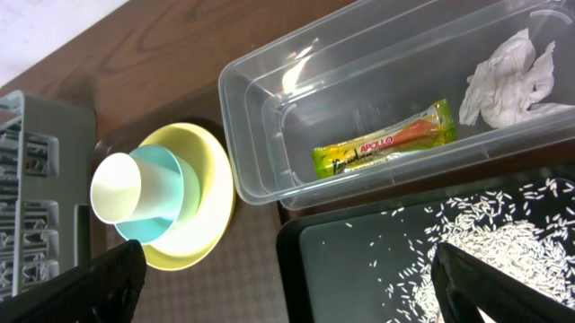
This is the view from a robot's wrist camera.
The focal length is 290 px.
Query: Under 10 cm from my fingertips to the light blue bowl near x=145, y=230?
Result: no
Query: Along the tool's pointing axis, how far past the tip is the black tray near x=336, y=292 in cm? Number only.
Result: 14
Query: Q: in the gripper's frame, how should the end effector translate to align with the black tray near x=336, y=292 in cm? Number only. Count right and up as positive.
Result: [+5, -17]
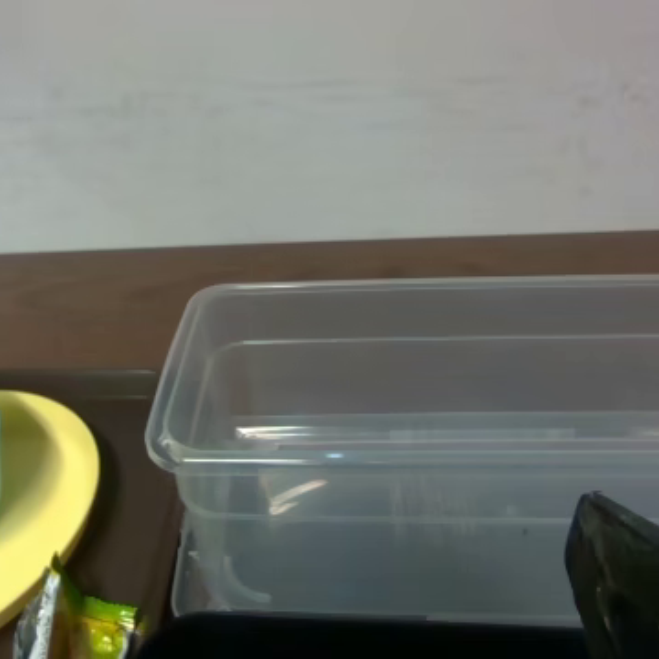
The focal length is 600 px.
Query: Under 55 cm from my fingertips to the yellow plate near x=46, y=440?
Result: yes
